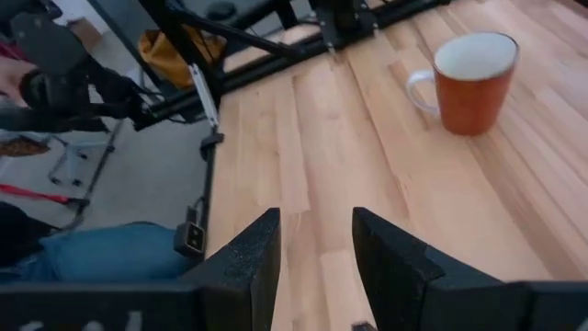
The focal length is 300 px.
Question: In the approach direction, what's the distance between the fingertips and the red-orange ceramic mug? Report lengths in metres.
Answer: ~0.286 meters

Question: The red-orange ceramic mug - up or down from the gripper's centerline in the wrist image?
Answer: Up

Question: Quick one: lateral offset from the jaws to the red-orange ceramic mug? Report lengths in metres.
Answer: 0.209 meters to the right

